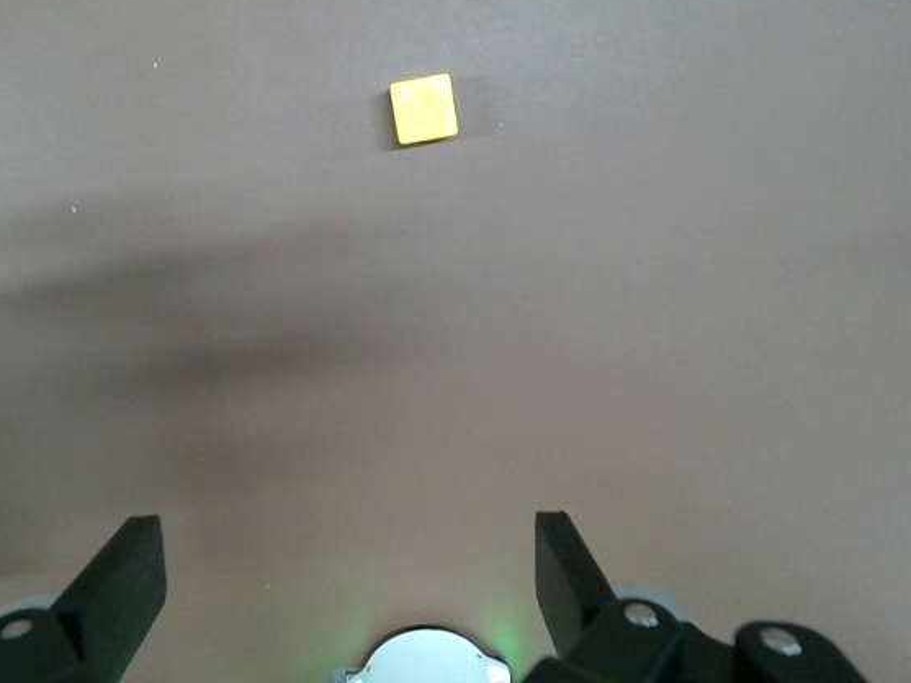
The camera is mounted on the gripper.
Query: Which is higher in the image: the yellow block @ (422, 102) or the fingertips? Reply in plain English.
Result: In the image, the yellow block @ (422, 102) appears higher than the fingertips.
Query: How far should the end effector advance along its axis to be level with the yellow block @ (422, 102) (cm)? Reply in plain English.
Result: For the fingertips to be even with the yellow block @ (422, 102), the arm must advance 37.6 cm.
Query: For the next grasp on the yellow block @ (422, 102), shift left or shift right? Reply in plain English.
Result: With respect to the fingers, the yellow block @ (422, 102) is located on the right.
